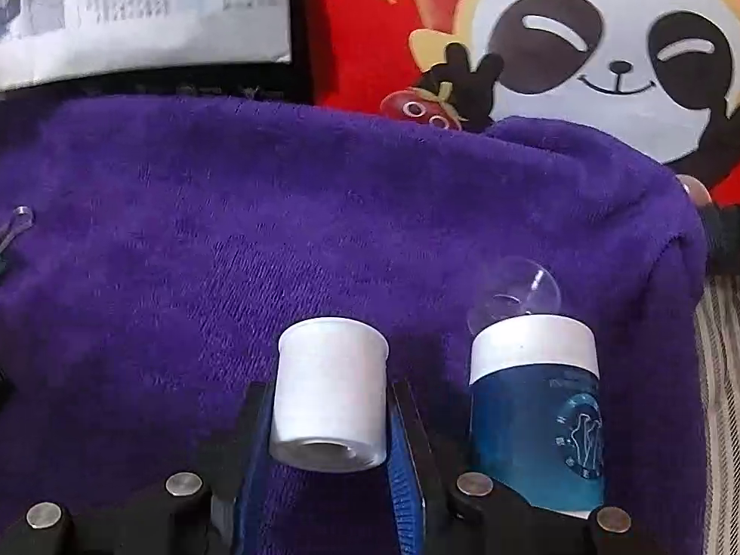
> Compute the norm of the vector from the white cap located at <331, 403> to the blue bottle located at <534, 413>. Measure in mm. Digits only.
46
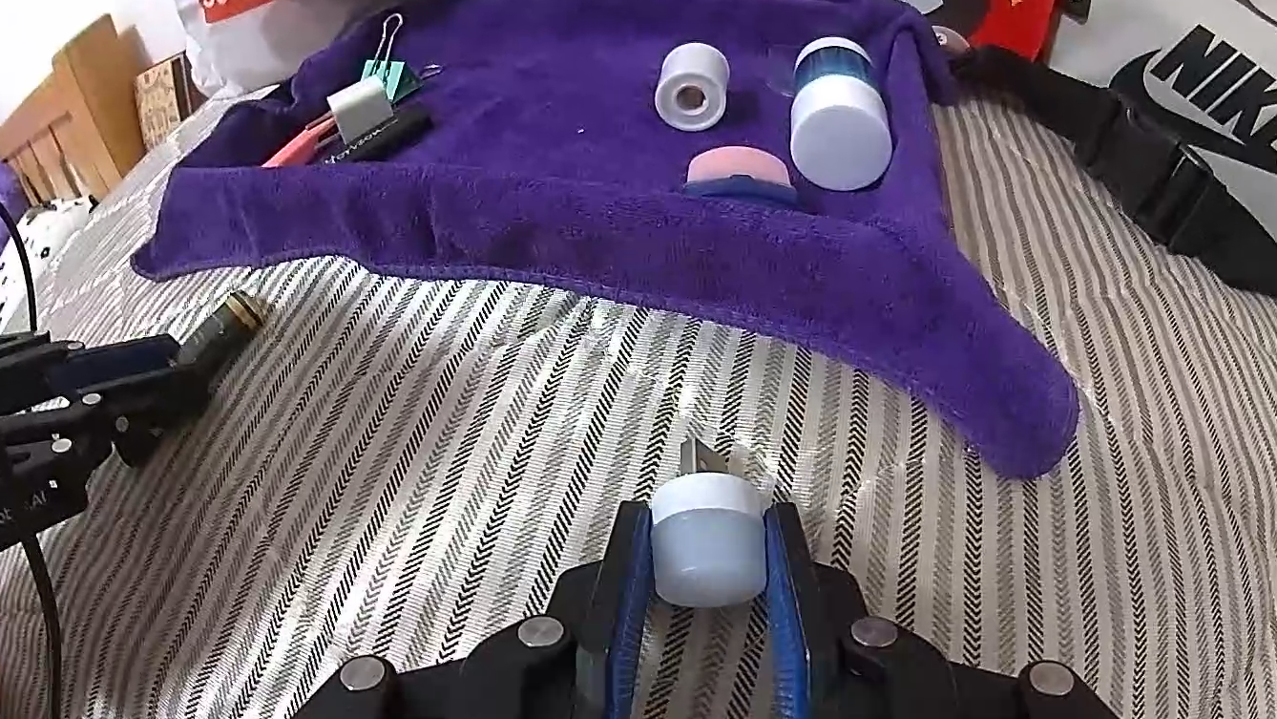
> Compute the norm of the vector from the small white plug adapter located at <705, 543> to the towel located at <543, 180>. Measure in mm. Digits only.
104
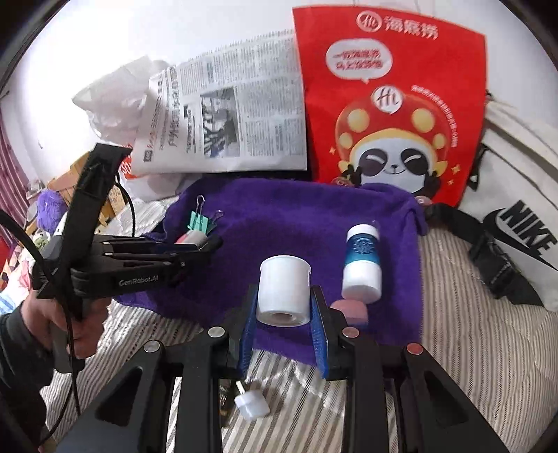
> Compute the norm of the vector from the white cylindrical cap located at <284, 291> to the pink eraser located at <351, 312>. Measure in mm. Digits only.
93
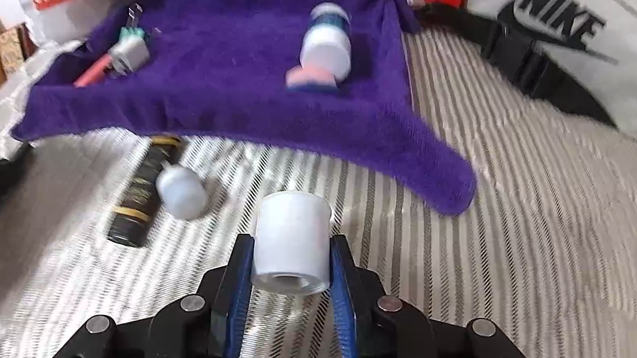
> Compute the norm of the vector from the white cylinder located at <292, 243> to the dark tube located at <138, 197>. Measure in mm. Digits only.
109
